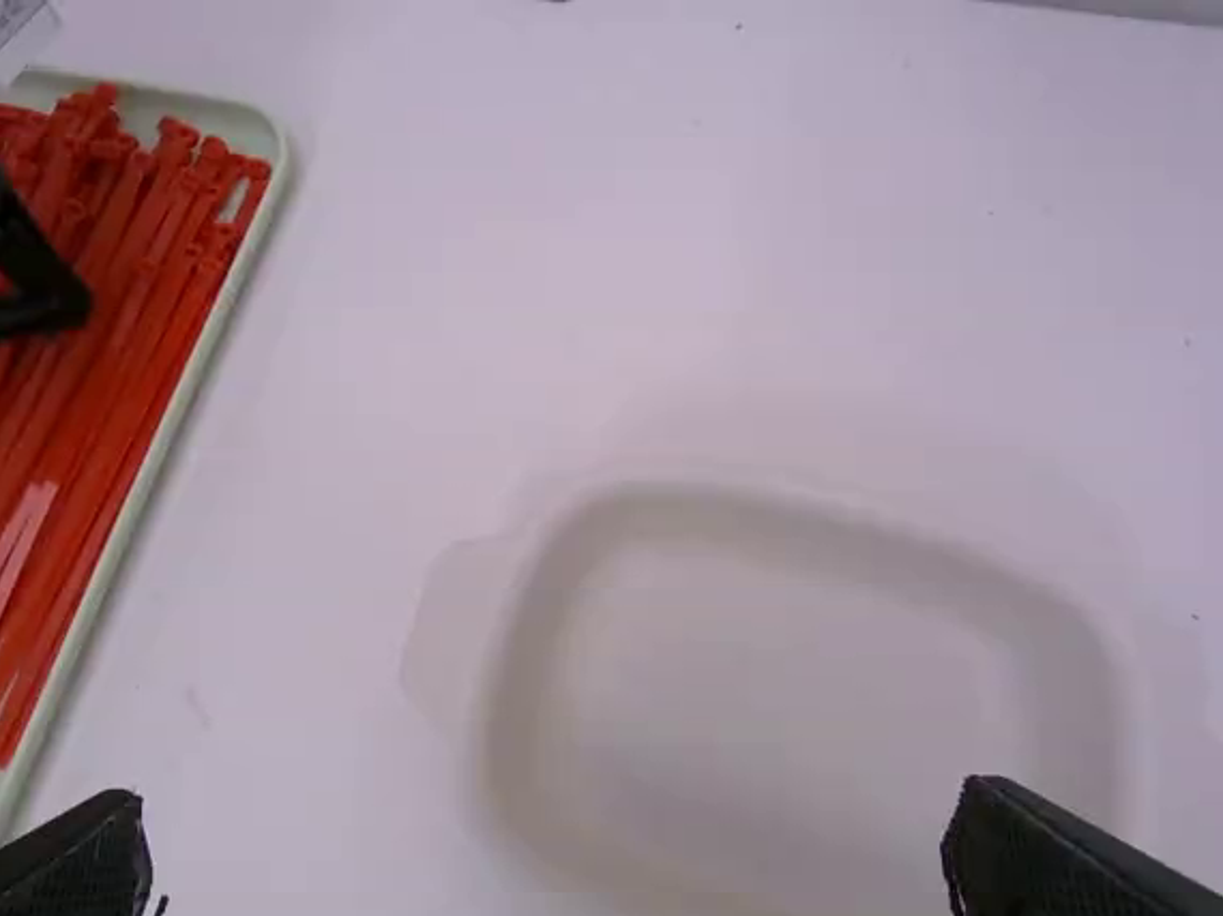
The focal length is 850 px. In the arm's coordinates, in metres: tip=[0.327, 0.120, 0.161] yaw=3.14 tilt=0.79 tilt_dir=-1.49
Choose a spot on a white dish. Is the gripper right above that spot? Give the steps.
White dish: at (803, 689)
Spot straight below the gripper: (608, 819)
Offset right in the image: about 0.068 m
Offset up in the image: about 0.041 m
Image right, in the arm's axes = (cos(yaw), sin(yaw)) = (cos(3.14), sin(3.14)) = (-1.000, 0.002)
Image up, in the arm's axes = (-sin(yaw), cos(yaw)) = (-0.002, -1.000)
Move = offset right * image right + offset up * image up = 0.068 * (-1.000, 0.002) + 0.041 * (-0.002, -1.000) = (-0.068, -0.041) m
Goal = tip + move = (0.327, 0.120) + (-0.068, -0.041) = (0.259, 0.079) m
Length of the move = sqrt((-0.068)^2 + (-0.041)^2) = 0.079 m
Lined up (within 0.02 m)? 0.079 >= 0.02, so no
